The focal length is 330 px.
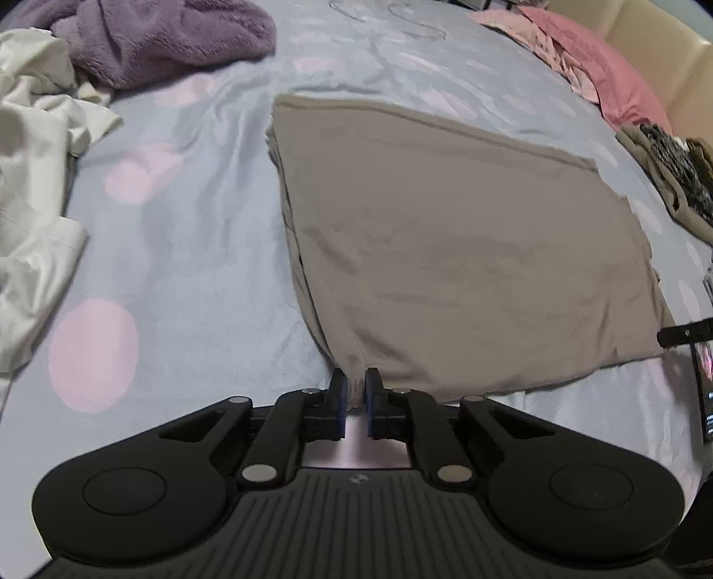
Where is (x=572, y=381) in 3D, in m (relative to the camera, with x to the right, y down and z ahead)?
(0.156, 0.062, 0.201)

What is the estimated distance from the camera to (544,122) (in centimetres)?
43.1

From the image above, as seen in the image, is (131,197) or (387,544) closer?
(387,544)

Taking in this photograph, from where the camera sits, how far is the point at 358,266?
0.202 metres

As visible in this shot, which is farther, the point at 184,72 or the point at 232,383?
the point at 184,72

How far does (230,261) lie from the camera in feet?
0.650

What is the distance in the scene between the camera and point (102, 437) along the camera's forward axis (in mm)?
132

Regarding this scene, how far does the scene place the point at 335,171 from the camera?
0.240m

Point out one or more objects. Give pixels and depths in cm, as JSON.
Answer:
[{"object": "taupe garment", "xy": [468, 249], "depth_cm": 22.2}]

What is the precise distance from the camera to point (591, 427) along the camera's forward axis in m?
0.185

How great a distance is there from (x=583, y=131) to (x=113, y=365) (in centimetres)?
75.6

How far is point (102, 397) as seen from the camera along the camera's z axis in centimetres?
14.3

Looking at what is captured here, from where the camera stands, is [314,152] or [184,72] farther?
[184,72]

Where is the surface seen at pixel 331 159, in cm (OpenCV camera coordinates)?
(-2.1, -10.8, 24.6)

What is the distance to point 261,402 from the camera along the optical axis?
0.535ft

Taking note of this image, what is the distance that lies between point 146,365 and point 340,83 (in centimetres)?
35.3

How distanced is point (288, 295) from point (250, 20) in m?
0.419

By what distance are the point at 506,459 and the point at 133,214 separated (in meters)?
0.264
